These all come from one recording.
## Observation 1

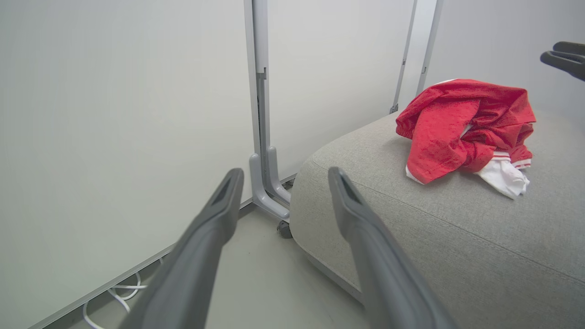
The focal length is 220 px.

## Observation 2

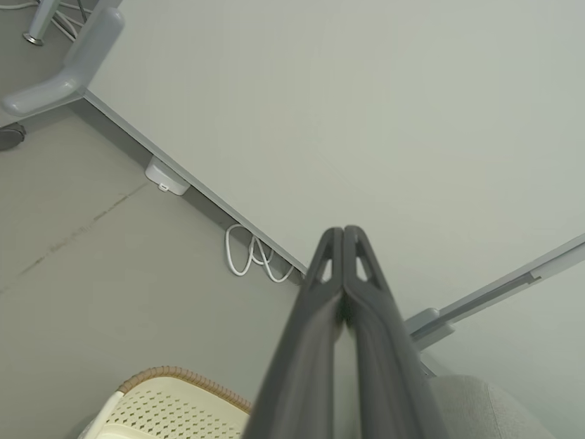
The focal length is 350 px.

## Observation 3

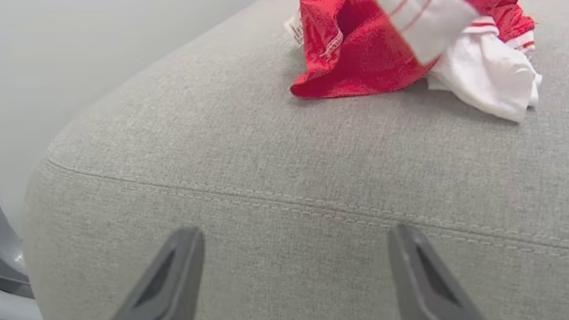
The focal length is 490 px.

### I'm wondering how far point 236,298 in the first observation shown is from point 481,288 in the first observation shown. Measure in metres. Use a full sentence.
The actual distance between point 481,288 in the first observation shown and point 236,298 in the first observation shown is close to 0.510 metres.

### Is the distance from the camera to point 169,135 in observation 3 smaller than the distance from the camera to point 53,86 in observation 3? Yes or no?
yes

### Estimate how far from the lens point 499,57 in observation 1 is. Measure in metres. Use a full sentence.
Point 499,57 in observation 1 appears at a camera distance of 1.046 metres.

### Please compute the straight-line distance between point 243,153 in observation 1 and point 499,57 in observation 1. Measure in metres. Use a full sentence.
Taking depth into account, point 243,153 in observation 1 and point 499,57 in observation 1 are 1.303 metres apart.

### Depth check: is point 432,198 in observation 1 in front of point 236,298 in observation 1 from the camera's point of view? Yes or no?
yes

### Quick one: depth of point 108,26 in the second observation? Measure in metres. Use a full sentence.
From the lens, point 108,26 in the second observation is about 0.647 metres away.

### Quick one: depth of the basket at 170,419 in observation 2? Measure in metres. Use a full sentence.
The depth of the basket at 170,419 in observation 2 is 0.501 metres.

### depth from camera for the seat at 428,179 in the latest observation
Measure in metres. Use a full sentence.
Seen from the camera, the seat at 428,179 in the latest observation lies at a depth of 0.281 metres.

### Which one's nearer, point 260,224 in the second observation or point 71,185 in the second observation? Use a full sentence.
Between point 260,224 in the second observation and point 71,185 in the second observation, the one that comes first in depth is point 71,185 in the second observation.

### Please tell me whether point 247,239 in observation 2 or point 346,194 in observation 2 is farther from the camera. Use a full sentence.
Between point 247,239 in observation 2 and point 346,194 in observation 2, the object deeper in the scene is point 247,239 in observation 2.

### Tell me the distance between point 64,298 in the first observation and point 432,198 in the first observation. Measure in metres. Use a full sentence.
As the crow flies, point 64,298 in the first observation to point 432,198 in the first observation is 0.748 metres.

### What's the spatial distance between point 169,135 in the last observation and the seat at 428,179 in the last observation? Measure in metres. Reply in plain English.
Straight-line distance, point 169,135 in the last observation to the seat at 428,179 in the last observation: 0.183 metres.

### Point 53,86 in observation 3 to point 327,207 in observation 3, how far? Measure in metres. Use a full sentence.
The straight-line distance between point 53,86 in observation 3 and point 327,207 in observation 3 is 0.604 metres.

